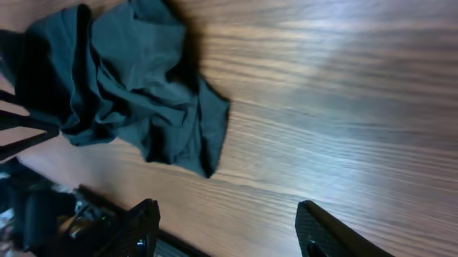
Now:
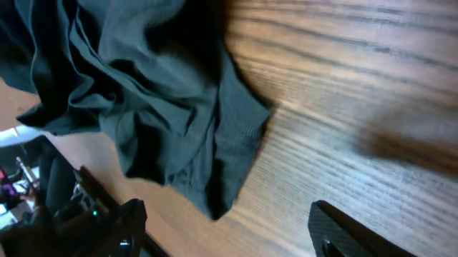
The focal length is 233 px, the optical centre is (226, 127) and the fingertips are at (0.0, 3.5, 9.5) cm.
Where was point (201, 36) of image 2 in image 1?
[184, 69]
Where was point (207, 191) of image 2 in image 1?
[200, 158]
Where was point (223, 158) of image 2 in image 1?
[207, 136]
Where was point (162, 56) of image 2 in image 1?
[171, 83]
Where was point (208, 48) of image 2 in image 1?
[189, 75]
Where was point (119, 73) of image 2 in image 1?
[137, 96]
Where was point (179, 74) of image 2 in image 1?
[177, 91]
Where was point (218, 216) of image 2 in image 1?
[209, 175]
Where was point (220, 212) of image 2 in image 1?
[209, 172]
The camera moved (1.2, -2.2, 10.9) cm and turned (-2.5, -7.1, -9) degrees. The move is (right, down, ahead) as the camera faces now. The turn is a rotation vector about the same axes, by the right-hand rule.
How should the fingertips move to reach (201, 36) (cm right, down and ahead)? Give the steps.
In image 1: (184, 69)
Lens distortion: small
With the camera's turn undone = (184, 69) rotated by (2.5, 7.1, 9) degrees = (223, 55)
Shift in x = 223 − 201 = 22 px
Pixels from centre = 223 − 226 = -3 px
Depth = (focal length × move right − pixels from centre × move ahead) / shift = (233 × 1.2 − (-3) × 10.9) / 22 = (279.6 − (-32.7)) / 22 = 312.3 / 22 = 14.2 cm
Right of the camera = (x − centre x) × depth / focal length = (201 − 226) × 14.2 / 233 = -1.5 cm
Down from the camera = (y − centre y) × depth / focal length = (36 − 127) × 14.2 / 233 = -5.5 cm
Offset = (right, down, depth) − fingertips = (-1.5, -5.5, 14.2) − (0.0, 3.5, 9.5) = (-1.5, -9.0, 4.7) cm
Between the fingers? no
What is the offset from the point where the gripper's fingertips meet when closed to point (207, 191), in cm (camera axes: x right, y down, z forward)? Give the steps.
In image 1: (200, 158)
Lens distortion: small
With the camera's turn undone = (200, 158) rotated by (2.5, 7.1, 9) degrees = (225, 145)
Shift in y = 145 − 191 = -46 px
Pixels from centre = 145 − 127 = 18 px
Depth = (focal length × move down − pixels from centre × move ahead) / shift = (233 × (-2.2) − 18 × 10.9) / (-46) = (-512.6 − 196.2) / (-46) = -708.8 / (-46) = 15.4 cm
Right of the camera = (x − centre x) × depth / focal length = (207 − 226) × 15.4 / 233 = -1.3 cm
Down from the camera = (y − centre y) × depth / focal length = (191 − 127) × 15.4 / 233 = 4.2 cm
Offset = (right, down, depth) − fingertips = (-1.3, 4.2, 15.4) − (0.0, 3.5, 9.5) = (-1.3, 0.7, 5.9) cm
Between the fingers? no
